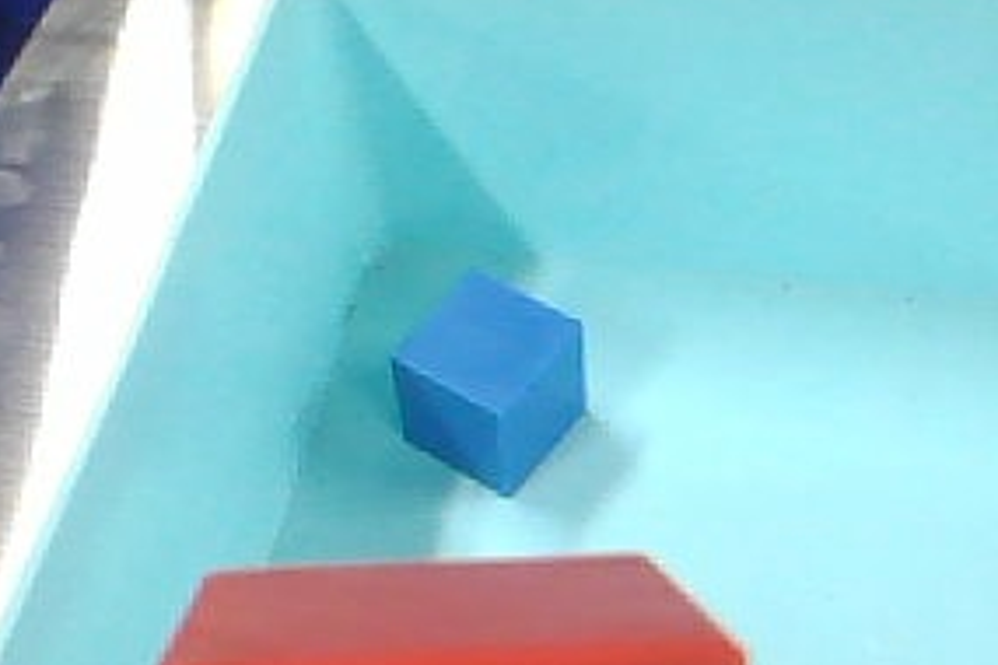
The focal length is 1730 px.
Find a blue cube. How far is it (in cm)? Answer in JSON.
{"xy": [491, 393], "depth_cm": 40.0}
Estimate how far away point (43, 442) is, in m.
0.45
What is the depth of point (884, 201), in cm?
43.1
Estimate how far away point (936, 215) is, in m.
0.43
